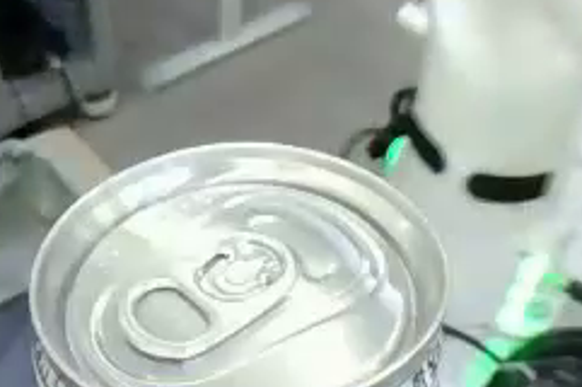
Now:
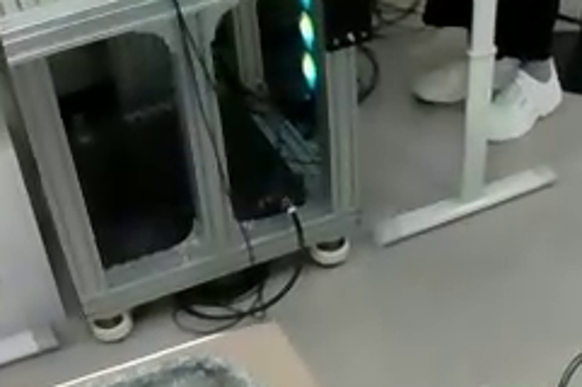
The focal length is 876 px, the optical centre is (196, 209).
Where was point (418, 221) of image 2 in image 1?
[182, 64]
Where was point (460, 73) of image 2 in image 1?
out of view
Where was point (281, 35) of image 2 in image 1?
out of view
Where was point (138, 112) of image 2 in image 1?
out of view
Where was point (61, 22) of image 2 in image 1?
out of view
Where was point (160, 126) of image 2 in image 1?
out of view
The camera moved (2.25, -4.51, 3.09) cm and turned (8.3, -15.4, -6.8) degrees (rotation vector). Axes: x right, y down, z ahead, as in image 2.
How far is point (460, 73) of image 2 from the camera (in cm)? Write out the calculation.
In image 1: out of view, so can't triangulate
Depth by eye ≈ 230.5 cm
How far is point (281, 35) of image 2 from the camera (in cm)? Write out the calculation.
In image 1: out of view, so can't triangulate
Depth by eye ≈ 178.6 cm
